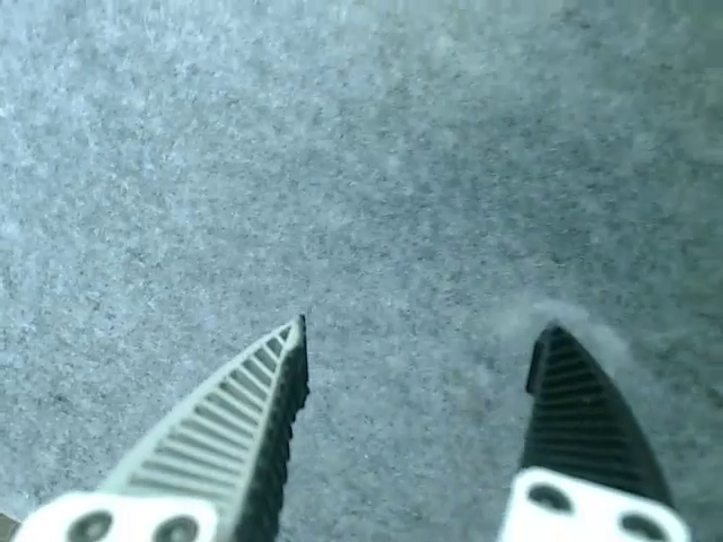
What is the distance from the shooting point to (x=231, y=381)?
0.106 metres

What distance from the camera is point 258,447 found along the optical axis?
0.299 feet

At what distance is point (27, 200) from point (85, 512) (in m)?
0.162

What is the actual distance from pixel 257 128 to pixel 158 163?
0.128ft

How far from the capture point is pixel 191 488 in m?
0.081

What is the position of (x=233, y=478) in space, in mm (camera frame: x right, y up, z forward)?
(-19, -34, 84)

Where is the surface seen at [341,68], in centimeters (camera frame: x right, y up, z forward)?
(-0.4, 6.8, 17.7)

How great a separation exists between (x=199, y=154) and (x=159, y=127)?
1.6cm

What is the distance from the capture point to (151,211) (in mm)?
195

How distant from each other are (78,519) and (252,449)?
0.092 ft

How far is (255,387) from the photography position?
0.347ft

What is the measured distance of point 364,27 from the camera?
6.79 inches

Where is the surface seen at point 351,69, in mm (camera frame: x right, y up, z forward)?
(0, 68, 177)

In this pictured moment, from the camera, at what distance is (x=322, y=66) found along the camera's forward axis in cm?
17.7

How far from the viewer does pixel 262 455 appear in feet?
0.298

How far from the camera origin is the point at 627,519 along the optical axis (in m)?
0.071

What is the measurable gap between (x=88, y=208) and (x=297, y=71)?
0.310 feet
